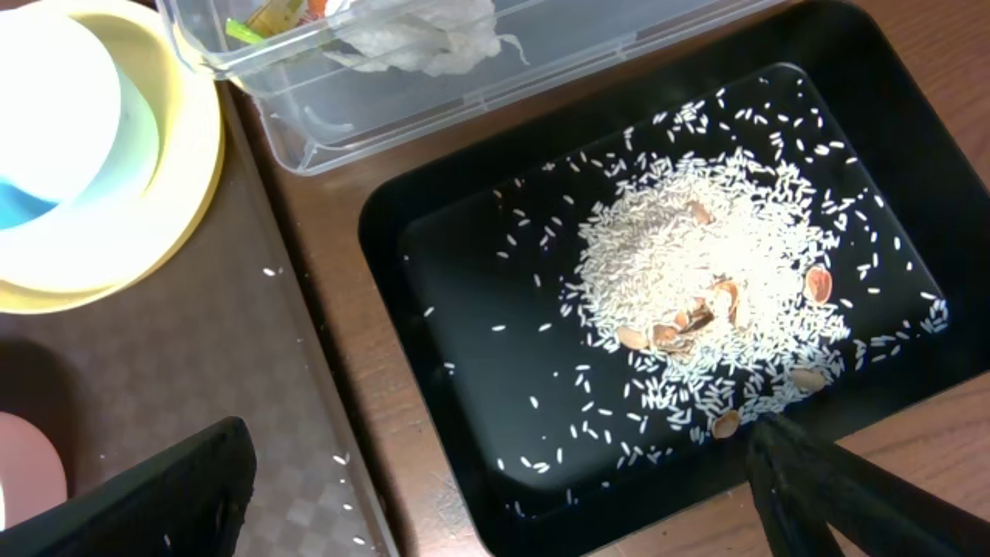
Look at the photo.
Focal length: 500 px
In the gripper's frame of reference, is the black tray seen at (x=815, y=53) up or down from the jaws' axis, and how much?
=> 2.7 in up
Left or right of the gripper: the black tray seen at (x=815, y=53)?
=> Right
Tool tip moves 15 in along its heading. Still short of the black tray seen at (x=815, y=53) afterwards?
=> No
